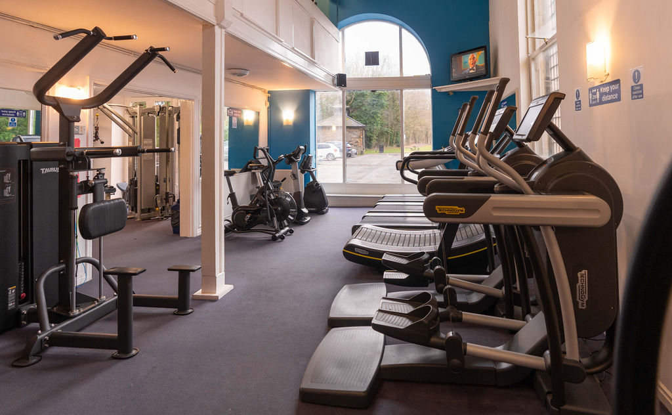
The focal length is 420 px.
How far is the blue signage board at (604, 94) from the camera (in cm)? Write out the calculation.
Opposite edges: (588, 96), (621, 89)
True size ≈ 19.7 cm
Apparent size = sqrt((621 - 588)^2 + (96 - 89)^2) = 34 px
Distance from the camera = focal length * true size / apparent size = 420 * 19.7 / 34 = 243.4 cm
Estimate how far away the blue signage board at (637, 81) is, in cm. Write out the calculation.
Opposite edges: (636, 67), (637, 100)
True size ≈ 16.3 cm
Apparent size = sqrt((637 - 636)^2 + (100 - 67)^2) = 33 px
Distance from the camera = focal length * true size / apparent size = 420 * 16.3 / 33 = 207.5 cm
